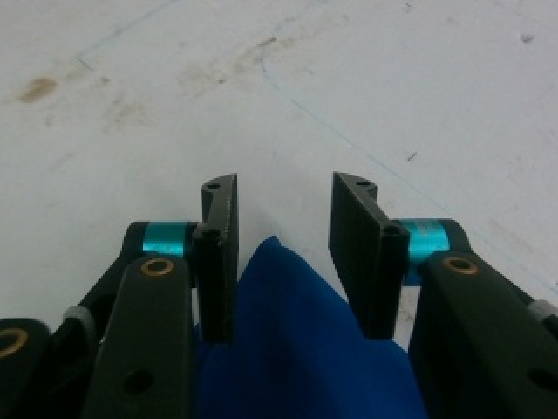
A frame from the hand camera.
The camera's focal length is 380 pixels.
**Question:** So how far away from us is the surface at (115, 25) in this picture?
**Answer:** Depth: 18.0 centimetres.

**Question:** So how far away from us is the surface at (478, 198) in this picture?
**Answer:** Depth: 14.9 centimetres.

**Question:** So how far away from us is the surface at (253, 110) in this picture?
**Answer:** Depth: 16.1 centimetres.

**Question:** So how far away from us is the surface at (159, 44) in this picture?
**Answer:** Depth: 17.6 centimetres.

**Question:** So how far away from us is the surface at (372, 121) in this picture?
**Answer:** Depth: 16.3 centimetres.

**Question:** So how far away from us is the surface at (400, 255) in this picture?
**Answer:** Depth: 8.0 centimetres.

